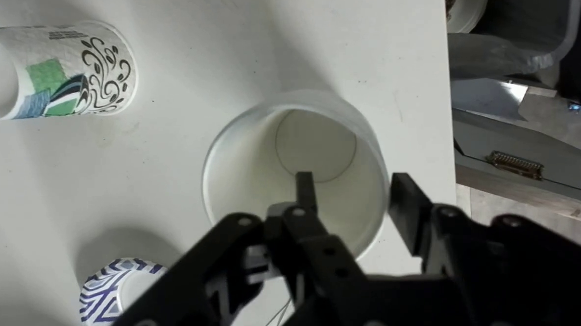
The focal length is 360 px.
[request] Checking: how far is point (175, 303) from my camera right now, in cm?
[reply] ~8.4 centimetres.
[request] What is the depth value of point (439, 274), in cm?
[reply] ~10.3 centimetres.
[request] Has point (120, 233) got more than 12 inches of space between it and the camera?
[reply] Yes.
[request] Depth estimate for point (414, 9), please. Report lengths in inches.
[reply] ~11.2 inches.
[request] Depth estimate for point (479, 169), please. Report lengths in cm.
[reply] ~36.2 centimetres.
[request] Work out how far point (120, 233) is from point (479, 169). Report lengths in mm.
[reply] ~386 millimetres.
